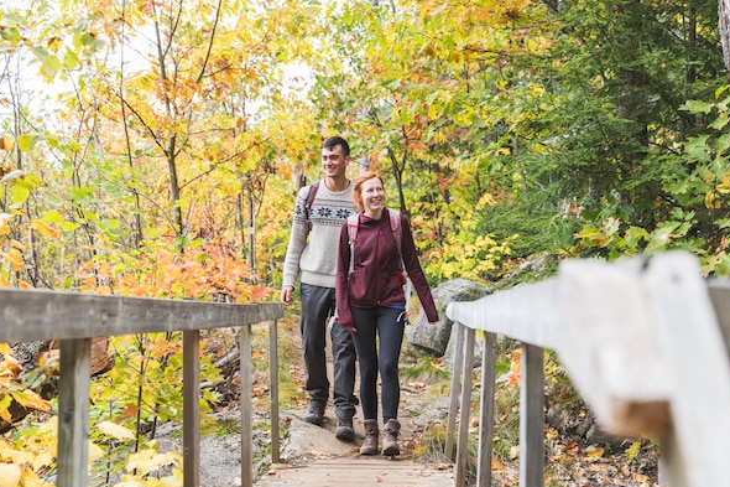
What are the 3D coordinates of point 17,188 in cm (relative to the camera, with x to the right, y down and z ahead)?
(-147, -23, 264)

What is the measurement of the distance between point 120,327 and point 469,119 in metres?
5.26

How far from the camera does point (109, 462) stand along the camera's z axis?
15.3ft

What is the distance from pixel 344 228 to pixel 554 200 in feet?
5.97

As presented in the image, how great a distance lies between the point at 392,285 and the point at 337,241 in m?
0.77

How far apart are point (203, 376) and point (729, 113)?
3381 millimetres

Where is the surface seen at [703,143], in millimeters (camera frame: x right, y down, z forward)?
(1821, -539, 3380)

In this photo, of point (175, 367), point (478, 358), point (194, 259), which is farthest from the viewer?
point (478, 358)

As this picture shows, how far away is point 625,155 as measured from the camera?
14.9 feet

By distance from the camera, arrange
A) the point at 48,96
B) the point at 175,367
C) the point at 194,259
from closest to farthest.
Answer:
1. the point at 175,367
2. the point at 194,259
3. the point at 48,96

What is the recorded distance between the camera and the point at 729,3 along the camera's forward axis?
10.2 ft

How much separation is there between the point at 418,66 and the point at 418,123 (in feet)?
5.88

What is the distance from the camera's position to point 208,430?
418cm

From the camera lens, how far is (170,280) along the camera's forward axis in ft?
14.2

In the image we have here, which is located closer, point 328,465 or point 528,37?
point 328,465

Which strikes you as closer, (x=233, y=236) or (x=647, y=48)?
(x=647, y=48)

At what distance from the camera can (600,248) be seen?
4.56 metres

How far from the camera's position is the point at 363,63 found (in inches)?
416

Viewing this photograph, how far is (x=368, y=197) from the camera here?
457 centimetres

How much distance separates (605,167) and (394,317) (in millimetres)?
1882

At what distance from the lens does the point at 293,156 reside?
24.2ft

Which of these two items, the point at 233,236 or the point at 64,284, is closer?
the point at 64,284

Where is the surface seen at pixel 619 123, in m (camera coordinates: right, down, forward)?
(1.77, -0.83, 4.36)
